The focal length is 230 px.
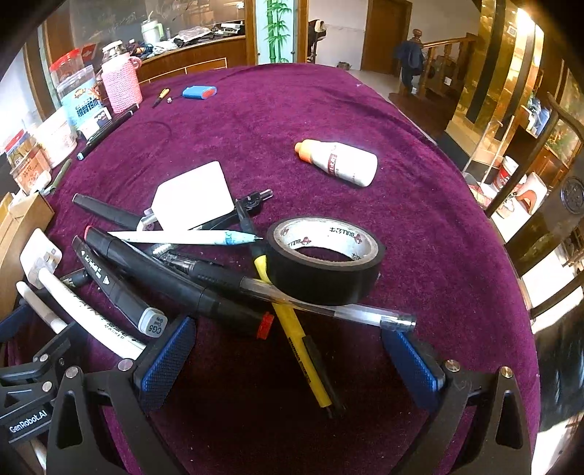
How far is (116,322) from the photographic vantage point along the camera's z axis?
0.110 meters

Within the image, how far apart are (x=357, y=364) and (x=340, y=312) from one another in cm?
3.5

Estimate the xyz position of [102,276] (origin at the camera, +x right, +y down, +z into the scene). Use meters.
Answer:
(-0.109, 0.014, 0.097)

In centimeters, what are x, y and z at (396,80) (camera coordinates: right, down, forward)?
(210.7, -332.0, 303.9)

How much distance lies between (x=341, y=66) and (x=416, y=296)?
472.7 cm

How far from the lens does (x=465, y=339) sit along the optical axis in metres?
0.102

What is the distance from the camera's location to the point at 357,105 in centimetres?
27.2

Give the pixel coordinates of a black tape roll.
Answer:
[322, 259]

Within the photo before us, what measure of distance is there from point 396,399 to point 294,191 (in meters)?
0.157

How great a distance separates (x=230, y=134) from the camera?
223 millimetres

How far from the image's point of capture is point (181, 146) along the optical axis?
21.5 cm

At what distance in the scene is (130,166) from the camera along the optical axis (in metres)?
0.201

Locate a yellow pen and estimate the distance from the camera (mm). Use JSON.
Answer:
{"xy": [298, 332], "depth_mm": 103}

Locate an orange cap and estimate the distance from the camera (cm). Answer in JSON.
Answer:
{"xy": [305, 150], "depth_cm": 17.6}

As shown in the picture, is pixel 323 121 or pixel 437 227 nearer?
pixel 437 227

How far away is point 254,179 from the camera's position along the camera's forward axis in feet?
0.582

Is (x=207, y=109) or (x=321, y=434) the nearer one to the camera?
(x=321, y=434)

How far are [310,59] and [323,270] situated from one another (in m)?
3.324

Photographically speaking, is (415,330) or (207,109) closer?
(415,330)

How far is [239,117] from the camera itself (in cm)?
24.9

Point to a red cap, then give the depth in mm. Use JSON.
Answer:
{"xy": [265, 326], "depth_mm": 102}

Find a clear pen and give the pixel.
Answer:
[359, 316]
